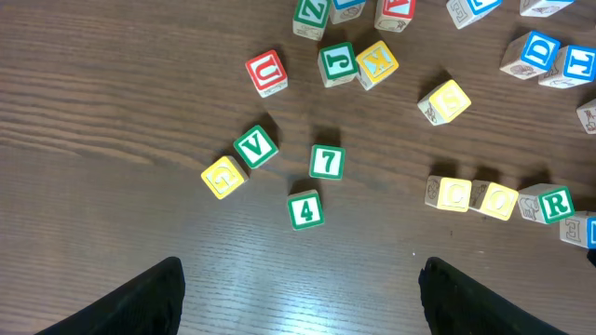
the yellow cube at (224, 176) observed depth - 28.0 cm.
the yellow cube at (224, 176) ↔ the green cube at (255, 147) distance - 3.9 cm.
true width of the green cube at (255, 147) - 3.1 cm.
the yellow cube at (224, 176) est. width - 3.4 cm.
